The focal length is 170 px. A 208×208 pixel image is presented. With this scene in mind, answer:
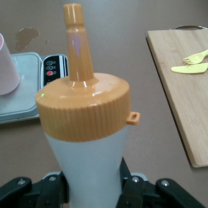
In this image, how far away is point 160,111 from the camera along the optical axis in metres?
0.321

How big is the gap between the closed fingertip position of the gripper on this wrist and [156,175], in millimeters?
143

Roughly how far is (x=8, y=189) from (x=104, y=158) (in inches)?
2.46

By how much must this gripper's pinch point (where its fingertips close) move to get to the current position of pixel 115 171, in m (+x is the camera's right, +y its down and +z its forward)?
(0.012, -0.016, -0.055)

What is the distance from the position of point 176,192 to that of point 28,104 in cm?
26.0

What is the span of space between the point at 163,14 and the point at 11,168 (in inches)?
20.97

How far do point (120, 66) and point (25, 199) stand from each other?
32.3 cm

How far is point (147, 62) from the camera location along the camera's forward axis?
38.7 centimetres

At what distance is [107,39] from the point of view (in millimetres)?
427

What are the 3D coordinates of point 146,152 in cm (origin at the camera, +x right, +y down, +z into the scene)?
(7.3, 8.2, 28.1)

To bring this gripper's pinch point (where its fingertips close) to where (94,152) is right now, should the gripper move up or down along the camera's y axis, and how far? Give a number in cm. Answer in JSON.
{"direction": "up", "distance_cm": 3.5}

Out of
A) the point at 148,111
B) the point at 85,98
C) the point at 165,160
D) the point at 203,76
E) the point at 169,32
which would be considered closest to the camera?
the point at 85,98

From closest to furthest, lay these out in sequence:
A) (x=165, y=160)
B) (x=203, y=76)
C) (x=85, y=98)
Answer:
1. (x=85, y=98)
2. (x=165, y=160)
3. (x=203, y=76)

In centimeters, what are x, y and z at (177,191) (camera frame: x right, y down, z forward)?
(4.5, 5.3, 9.9)

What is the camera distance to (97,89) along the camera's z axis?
8.3cm

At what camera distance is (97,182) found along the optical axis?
0.345 ft

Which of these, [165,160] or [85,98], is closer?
[85,98]

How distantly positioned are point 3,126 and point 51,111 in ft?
0.915

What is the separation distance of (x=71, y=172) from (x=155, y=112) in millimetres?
249

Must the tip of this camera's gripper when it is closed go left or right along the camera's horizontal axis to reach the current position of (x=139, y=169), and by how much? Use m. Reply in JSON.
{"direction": "right", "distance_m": 0.062}

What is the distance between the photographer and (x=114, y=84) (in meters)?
0.086

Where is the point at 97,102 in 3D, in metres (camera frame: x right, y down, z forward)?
(-0.003, -0.001, 0.076)

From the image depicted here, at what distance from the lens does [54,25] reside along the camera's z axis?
45.5cm

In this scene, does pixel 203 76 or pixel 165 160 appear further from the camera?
pixel 203 76

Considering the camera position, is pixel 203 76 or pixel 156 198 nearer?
pixel 156 198

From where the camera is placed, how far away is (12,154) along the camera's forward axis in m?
0.280

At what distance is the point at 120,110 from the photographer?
83 mm
